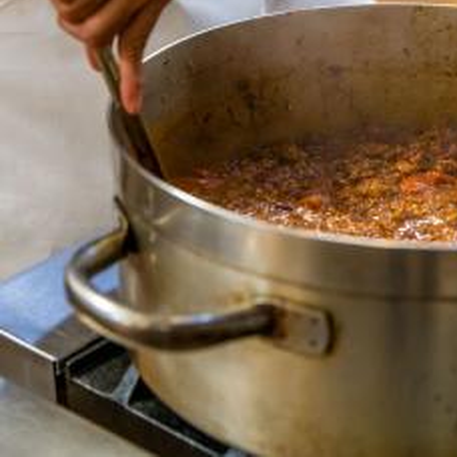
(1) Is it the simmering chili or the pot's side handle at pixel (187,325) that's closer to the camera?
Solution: The pot's side handle is closest.
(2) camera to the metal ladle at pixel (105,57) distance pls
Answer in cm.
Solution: Depth: 127 centimeters.
